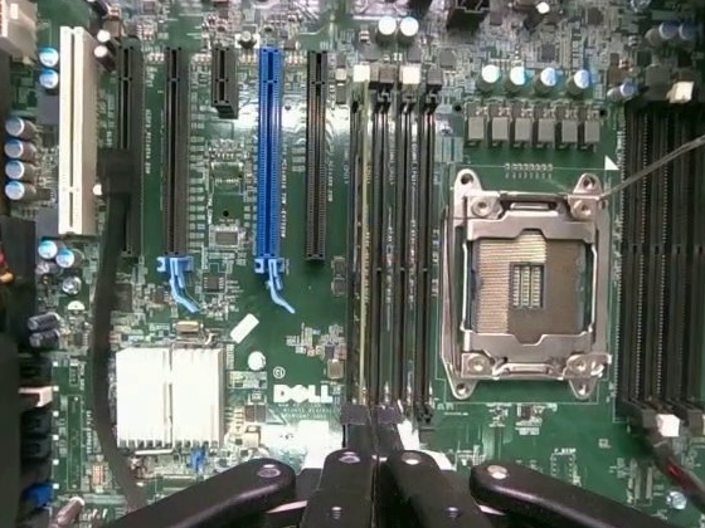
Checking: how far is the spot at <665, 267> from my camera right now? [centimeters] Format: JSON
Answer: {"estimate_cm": 23.0}
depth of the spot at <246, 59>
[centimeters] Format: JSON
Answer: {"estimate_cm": 22.0}
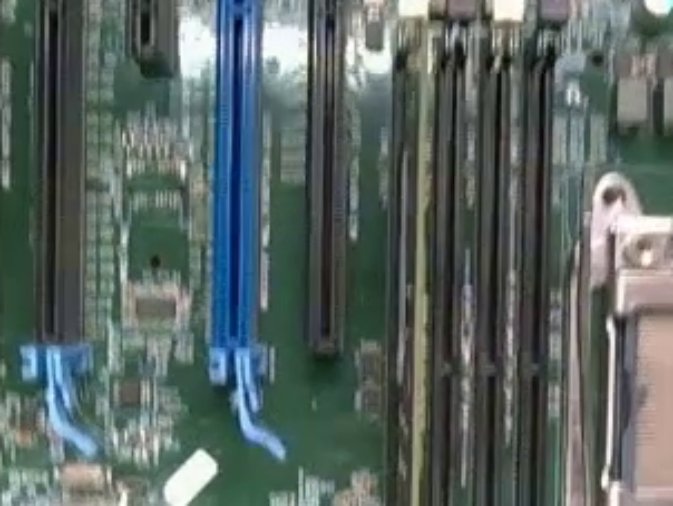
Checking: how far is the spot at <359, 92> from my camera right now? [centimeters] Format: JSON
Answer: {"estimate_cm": 20.8}
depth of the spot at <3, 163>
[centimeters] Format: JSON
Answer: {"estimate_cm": 20.9}
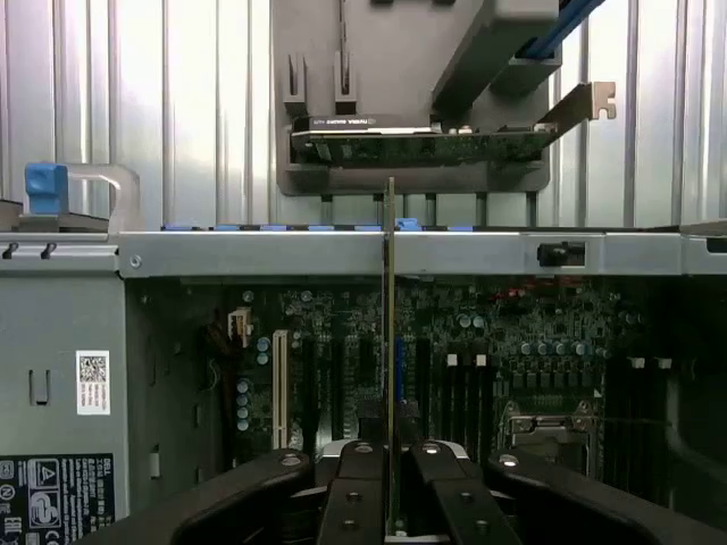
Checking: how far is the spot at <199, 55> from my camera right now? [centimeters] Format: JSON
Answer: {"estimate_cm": 33.2}
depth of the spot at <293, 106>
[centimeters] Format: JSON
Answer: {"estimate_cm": 31.3}
